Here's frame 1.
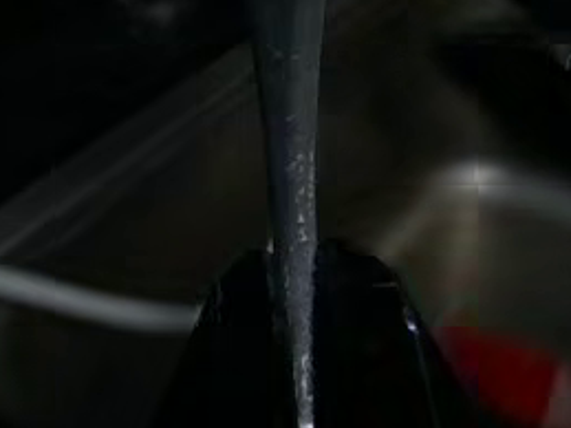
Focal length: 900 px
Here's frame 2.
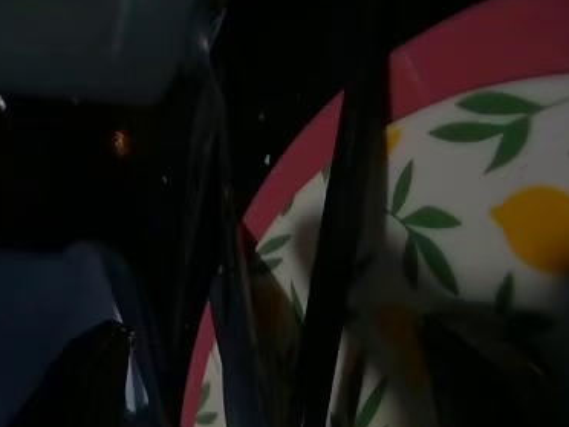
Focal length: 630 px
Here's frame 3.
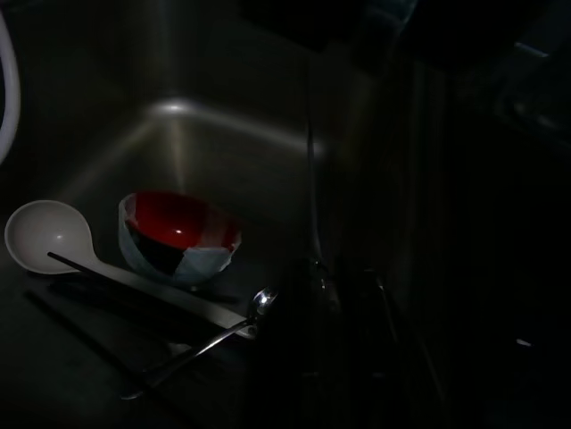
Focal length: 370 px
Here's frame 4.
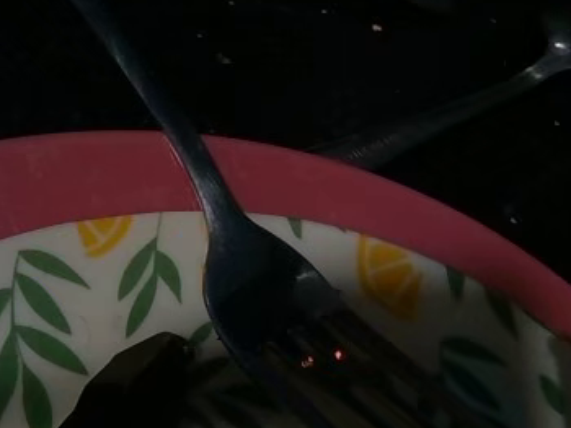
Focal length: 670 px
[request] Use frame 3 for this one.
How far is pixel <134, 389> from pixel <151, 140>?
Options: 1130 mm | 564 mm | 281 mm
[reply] 281 mm
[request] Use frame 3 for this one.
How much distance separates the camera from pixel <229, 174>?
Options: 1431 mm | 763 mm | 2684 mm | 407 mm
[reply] 407 mm
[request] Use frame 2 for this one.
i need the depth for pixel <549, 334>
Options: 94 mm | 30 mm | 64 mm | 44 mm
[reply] 94 mm
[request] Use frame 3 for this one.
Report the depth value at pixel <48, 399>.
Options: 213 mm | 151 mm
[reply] 213 mm
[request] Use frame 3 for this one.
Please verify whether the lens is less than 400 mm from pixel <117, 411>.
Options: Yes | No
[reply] Yes
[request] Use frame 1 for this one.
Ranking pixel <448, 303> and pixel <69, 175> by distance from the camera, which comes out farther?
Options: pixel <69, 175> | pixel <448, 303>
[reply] pixel <448, 303>
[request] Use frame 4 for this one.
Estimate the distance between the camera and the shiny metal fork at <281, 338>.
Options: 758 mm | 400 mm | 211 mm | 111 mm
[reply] 111 mm
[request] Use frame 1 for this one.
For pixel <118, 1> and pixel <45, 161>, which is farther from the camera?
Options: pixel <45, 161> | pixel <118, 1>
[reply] pixel <118, 1>
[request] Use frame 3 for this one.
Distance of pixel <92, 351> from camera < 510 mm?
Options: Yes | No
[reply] Yes
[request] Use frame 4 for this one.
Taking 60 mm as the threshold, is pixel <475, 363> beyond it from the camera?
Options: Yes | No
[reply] Yes
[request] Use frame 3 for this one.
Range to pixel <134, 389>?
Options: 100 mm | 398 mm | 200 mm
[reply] 200 mm
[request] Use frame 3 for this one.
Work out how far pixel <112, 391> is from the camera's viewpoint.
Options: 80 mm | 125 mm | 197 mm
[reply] 197 mm
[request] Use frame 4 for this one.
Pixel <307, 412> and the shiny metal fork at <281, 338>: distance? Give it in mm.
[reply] 13 mm
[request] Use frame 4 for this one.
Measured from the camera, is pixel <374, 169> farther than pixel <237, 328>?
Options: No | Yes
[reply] Yes
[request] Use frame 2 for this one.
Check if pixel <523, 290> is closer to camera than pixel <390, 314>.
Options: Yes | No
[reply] Yes
